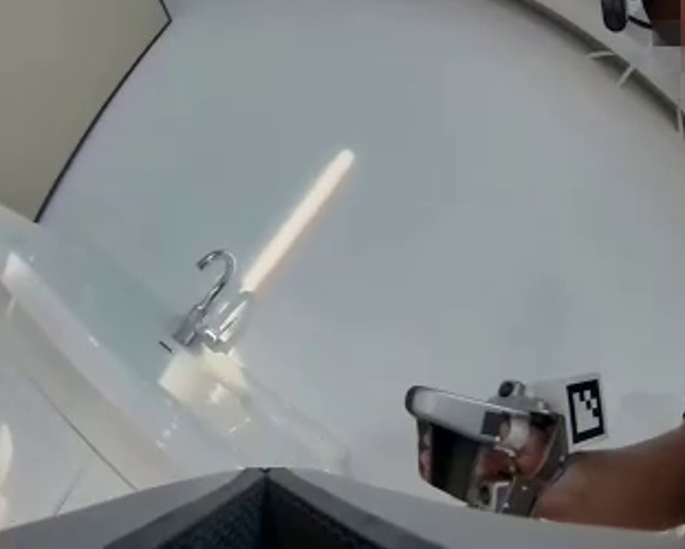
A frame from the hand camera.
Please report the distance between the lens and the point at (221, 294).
0.888 metres or so.
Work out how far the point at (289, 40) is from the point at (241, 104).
roughly 0.371 metres
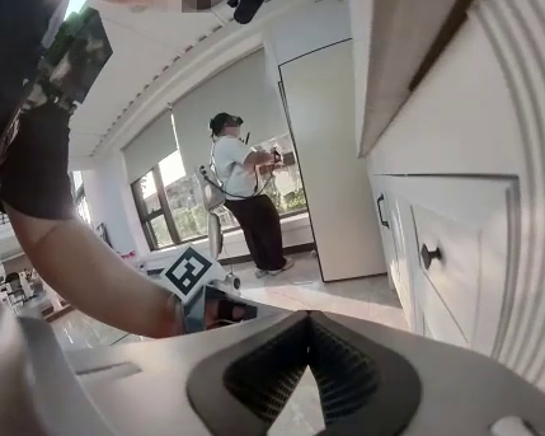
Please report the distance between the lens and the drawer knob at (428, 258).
0.191 metres or so.
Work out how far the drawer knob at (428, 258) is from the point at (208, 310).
roughly 0.280 metres
